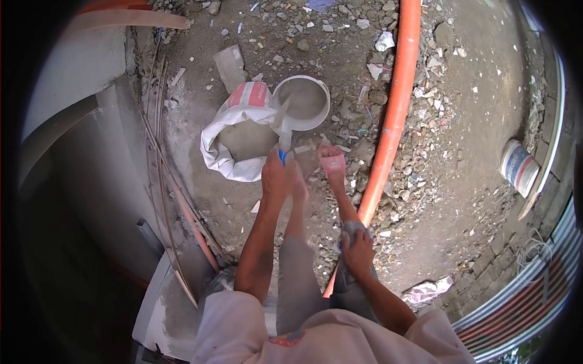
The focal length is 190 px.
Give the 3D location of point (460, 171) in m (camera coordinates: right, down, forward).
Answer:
(0.961, -0.081, 0.838)

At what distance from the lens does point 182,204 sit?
96.6cm

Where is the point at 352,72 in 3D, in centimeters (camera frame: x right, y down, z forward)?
(18.9, -43.4, 60.9)

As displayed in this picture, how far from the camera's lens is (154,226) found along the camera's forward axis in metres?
0.826

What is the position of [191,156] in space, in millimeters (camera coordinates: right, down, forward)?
(-544, -138, 790)

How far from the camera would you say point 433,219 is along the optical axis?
109.7cm

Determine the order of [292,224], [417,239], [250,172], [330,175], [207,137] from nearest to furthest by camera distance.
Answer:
[207,137] → [250,172] → [292,224] → [330,175] → [417,239]

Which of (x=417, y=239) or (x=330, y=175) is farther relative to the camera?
(x=417, y=239)

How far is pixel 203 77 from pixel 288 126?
46.6 cm

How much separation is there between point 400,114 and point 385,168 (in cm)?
24.4

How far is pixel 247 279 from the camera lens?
0.318m

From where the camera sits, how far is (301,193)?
0.788m

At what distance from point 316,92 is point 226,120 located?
0.326m

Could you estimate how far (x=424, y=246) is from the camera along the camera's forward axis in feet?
4.284

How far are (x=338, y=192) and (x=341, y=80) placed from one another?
45.8 cm

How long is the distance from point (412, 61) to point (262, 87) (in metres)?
0.560

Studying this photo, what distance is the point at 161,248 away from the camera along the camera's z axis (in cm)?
90.4

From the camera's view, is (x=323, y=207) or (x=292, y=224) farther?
(x=323, y=207)

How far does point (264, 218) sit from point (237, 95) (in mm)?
430

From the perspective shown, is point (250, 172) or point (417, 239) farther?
point (417, 239)

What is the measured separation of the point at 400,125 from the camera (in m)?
0.633

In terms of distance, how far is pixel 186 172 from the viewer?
84.5cm

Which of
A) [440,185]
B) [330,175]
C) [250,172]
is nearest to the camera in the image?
[250,172]
